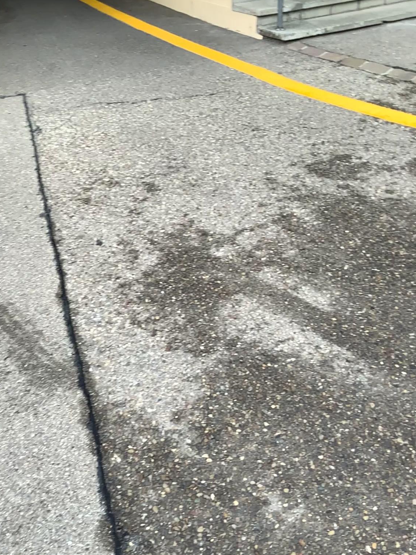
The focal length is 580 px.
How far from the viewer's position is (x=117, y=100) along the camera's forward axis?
395 cm

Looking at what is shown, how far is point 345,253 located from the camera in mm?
2434

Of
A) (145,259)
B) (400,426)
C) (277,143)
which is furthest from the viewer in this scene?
(277,143)

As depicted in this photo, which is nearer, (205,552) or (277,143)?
(205,552)

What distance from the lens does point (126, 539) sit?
1.48 m

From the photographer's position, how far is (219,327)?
6.89 ft

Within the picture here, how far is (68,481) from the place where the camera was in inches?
63.7

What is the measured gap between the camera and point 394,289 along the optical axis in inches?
87.5

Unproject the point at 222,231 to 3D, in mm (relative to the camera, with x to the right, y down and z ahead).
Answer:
(63, -204, 2603)

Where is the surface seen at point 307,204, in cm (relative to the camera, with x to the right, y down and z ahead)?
(47, -35, 277)

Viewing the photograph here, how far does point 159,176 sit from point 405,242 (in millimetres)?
1291

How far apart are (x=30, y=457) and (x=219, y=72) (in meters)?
3.41

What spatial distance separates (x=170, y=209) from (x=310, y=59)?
243 centimetres

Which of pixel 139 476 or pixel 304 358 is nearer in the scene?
pixel 139 476

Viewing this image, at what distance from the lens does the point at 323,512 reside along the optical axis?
4.98ft

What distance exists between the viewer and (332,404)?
1.80 metres

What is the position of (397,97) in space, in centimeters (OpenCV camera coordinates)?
(122, -116, 380)

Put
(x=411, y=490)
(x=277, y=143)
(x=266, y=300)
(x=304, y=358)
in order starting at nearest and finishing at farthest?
1. (x=411, y=490)
2. (x=304, y=358)
3. (x=266, y=300)
4. (x=277, y=143)

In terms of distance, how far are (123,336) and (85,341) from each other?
138 mm

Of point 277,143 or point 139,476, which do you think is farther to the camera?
point 277,143

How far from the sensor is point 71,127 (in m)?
3.61

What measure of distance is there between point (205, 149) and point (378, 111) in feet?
3.81

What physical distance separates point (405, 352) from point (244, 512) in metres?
0.80
